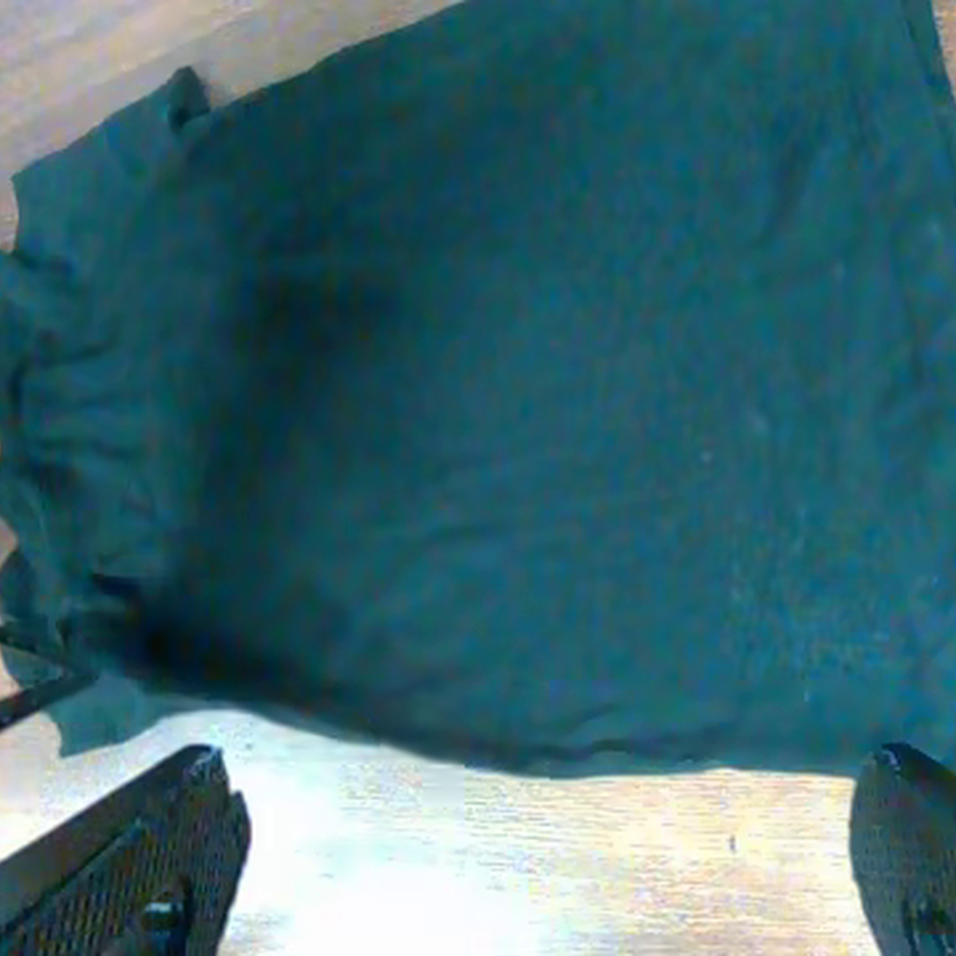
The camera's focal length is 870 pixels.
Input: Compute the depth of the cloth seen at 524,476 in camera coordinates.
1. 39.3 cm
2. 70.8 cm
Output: 1.
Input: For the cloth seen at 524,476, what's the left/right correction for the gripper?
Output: left by 1.0 cm
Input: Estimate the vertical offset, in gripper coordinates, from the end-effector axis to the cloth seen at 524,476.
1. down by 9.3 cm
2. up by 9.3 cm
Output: 1.
